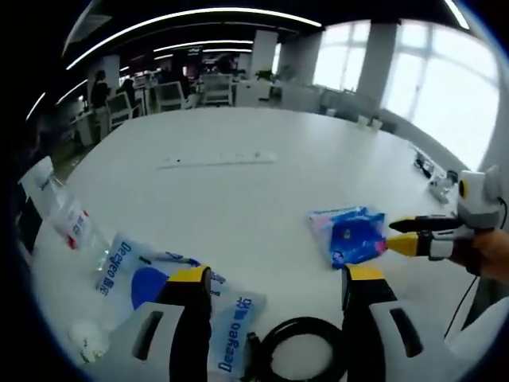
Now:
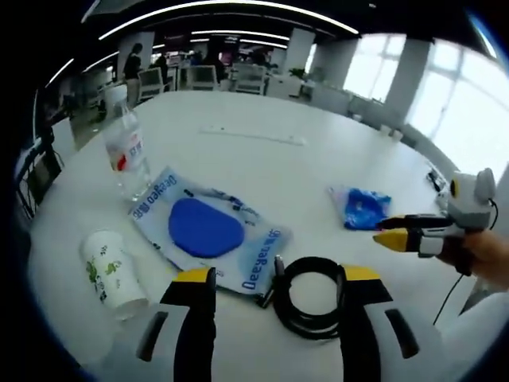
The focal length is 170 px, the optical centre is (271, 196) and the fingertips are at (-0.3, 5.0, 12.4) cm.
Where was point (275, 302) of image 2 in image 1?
[258, 376]
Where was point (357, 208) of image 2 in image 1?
[345, 238]
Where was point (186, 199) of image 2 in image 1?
[143, 268]
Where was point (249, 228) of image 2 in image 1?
[214, 299]
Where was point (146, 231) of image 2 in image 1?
[115, 309]
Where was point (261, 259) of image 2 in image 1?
[232, 340]
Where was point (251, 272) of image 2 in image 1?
[225, 352]
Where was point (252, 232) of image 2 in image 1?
[218, 304]
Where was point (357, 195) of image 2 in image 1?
[343, 224]
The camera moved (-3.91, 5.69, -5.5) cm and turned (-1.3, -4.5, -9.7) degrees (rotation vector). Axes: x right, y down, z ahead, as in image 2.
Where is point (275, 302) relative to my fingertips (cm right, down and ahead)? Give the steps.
Match in image 1: (258, 376)
Lens distortion: too large to triangulate
Depth by eye ≈ 15.5 cm
Right of the camera ≈ 0.5 cm
Down from the camera ≈ 11.2 cm
From the fingertips = (right, down, depth) − fingertips = (0.5, 11.2, 15.5) − (-0.3, 5.0, 12.4) = (0.8, 6.2, 3.1) cm
Between the fingers? no
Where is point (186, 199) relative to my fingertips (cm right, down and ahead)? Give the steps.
Match in image 1: (143, 268)
Lens distortion: too large to triangulate
Depth by eye ≈ 22.3 cm
Right of the camera ≈ -12.2 cm
Down from the camera ≈ 0.4 cm
From the fingertips = (right, down, depth) − fingertips = (-12.2, 0.4, 22.3) − (-0.3, 5.0, 12.4) = (-11.9, -4.6, 9.9) cm
Between the fingers? no
